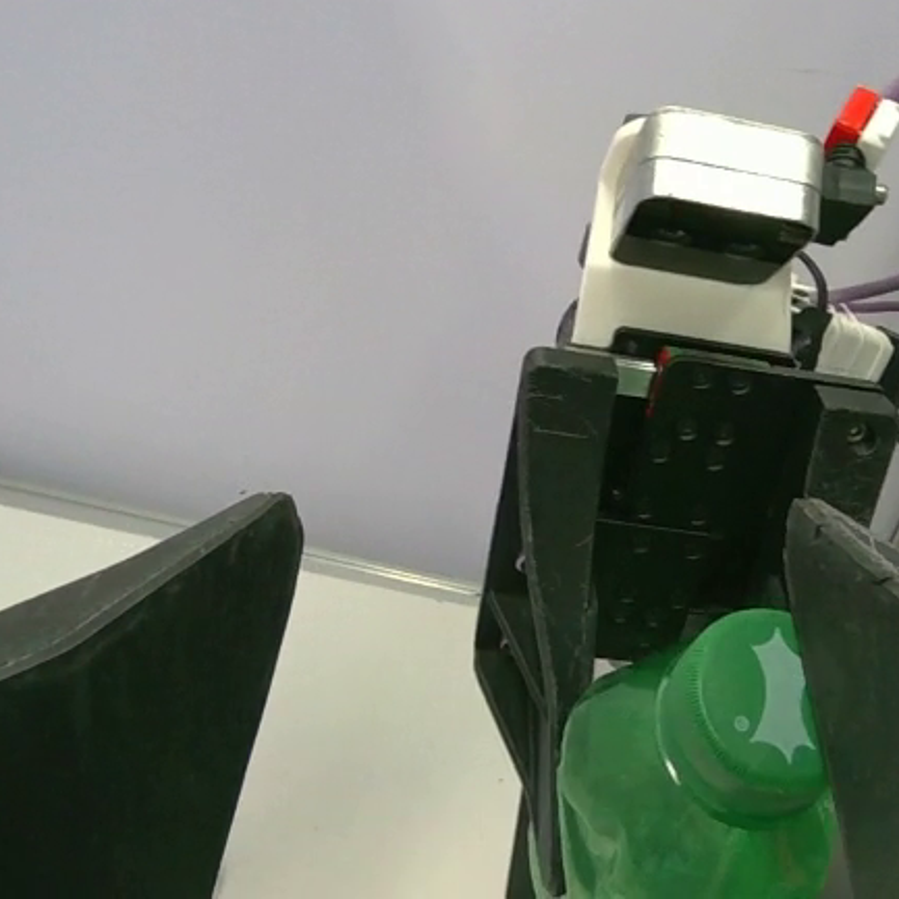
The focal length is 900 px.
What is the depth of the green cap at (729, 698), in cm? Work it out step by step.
Real span ≈ 3.1 cm
Edges: (713, 624), (757, 824)
Apparent span = √((757 − 713)² + (824 − 624)²) = 205 px
Depth = focal length × real span / apparent span = 900 × 3.1 / 205 = 13.6 cm
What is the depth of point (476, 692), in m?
0.826
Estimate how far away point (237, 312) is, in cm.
86.6
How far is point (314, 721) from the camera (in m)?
0.761
